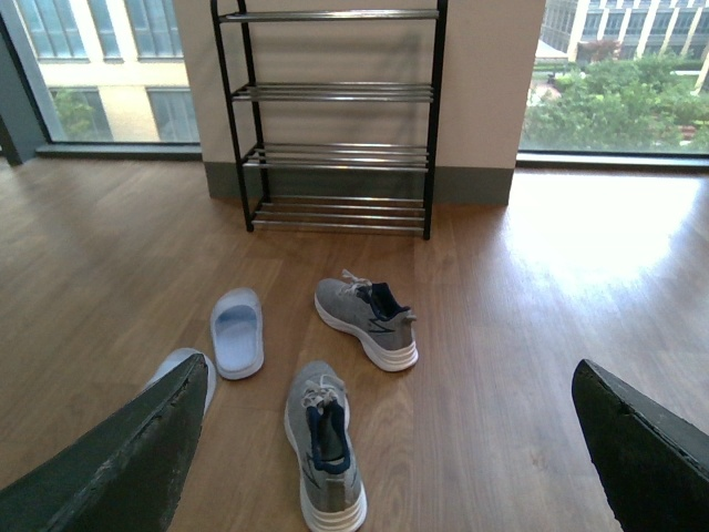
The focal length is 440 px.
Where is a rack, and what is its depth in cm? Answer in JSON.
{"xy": [390, 215], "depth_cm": 130.0}
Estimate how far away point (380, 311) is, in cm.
78.8
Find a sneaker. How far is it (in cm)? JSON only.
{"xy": [334, 499], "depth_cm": 53.2}
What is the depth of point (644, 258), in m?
1.102
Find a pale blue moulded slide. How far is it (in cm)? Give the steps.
Location: (237, 320)
Edge pixels: (212, 334), (262, 333)
Apparent size = sqrt((262 - 212)**2 + (334 - 333)**2) = 50 px
Physical size ~ 9.5 cm
Depth = focal length * physical size / apparent size = 440 * 9.5 / 50 = 83.6 cm
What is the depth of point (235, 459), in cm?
65.2
